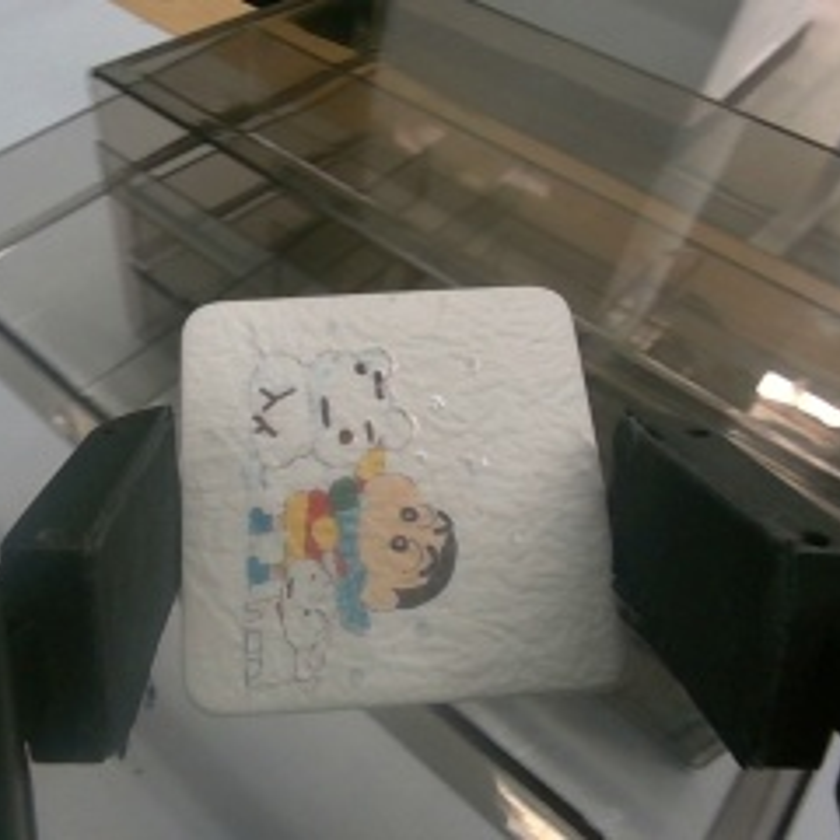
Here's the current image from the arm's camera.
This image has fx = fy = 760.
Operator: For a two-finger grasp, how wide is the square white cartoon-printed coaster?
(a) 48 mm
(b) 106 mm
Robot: a
